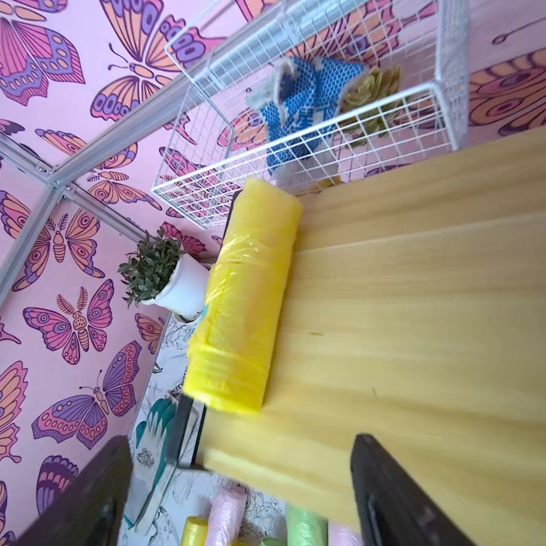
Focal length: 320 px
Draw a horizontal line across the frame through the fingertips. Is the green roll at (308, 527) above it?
No.
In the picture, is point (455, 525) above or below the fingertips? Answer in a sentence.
Point (455, 525) appears below the fingertips in the picture.
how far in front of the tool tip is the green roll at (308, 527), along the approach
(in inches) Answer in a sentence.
Looking down the gripper's axis, the fingertips are behind the green roll at (308, 527) by 7.1 inches.
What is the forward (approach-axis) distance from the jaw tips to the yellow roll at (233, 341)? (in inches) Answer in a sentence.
For the fingertips to be even with the yellow roll at (233, 341), the arm must advance 3.2 inches.
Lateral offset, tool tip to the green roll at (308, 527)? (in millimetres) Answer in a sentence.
The lateral offset of the green roll at (308, 527) from the gripper fingertips is 93 millimetres right.
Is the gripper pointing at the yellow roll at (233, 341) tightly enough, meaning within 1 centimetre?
no
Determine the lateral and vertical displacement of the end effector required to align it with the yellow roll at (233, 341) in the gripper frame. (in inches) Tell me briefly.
It's 0.2 inches left and 1.0 inches down.
